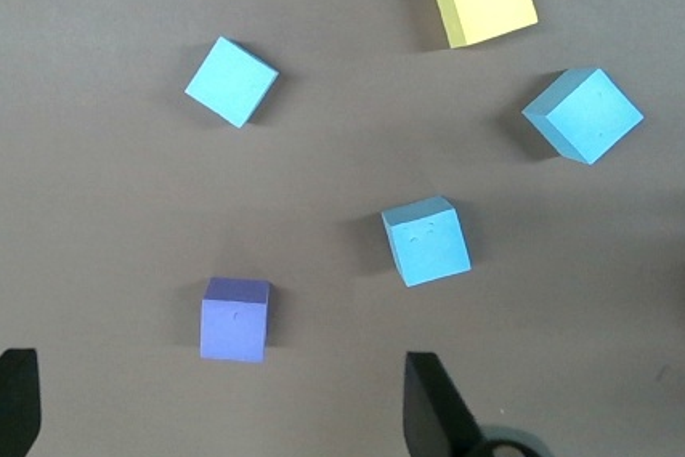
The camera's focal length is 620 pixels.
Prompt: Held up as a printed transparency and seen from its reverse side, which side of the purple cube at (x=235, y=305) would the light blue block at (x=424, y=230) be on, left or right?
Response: Left.

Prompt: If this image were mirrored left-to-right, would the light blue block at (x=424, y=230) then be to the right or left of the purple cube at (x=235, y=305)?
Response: Left.

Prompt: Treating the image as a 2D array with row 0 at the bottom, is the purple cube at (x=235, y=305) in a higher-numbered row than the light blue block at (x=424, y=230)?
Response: No.

